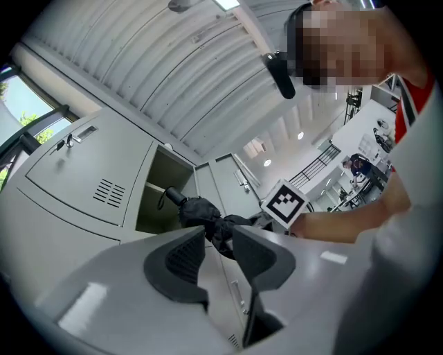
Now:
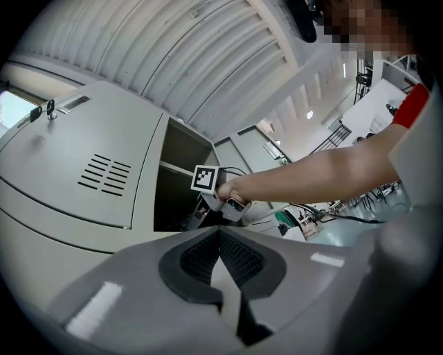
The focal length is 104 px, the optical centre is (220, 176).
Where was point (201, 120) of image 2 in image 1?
[194, 138]
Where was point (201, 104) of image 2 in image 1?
[194, 124]
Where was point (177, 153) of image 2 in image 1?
[162, 175]
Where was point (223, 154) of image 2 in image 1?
[200, 177]
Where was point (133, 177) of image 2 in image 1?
[126, 196]
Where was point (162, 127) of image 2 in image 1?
[150, 155]
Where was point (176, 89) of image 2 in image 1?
[173, 108]
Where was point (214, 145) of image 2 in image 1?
[195, 169]
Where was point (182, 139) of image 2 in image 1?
[168, 162]
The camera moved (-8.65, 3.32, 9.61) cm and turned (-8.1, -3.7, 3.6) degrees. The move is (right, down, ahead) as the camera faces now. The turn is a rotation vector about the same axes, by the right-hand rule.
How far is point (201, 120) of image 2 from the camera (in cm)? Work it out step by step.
Match in image 1: (194, 138)
Lens distortion: too large to triangulate
Estimated depth ≈ 144.4 cm
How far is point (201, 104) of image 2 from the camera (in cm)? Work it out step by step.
Match in image 1: (194, 124)
Lens distortion: too large to triangulate
Estimated depth ≈ 126.2 cm
